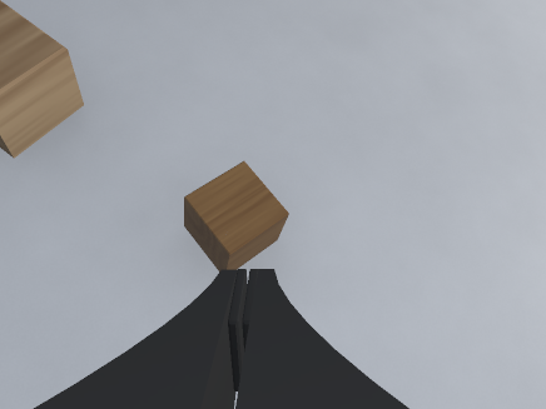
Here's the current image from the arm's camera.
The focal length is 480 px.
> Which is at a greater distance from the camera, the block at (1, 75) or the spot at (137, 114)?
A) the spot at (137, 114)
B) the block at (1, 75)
A)
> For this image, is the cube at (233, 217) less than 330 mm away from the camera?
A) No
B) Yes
B)
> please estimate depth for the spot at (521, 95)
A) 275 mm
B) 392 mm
A)
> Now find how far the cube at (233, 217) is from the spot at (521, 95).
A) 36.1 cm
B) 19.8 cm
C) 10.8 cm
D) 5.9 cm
B)
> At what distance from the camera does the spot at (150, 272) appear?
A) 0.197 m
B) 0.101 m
A)
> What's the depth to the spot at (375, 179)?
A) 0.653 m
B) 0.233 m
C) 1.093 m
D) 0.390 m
B)
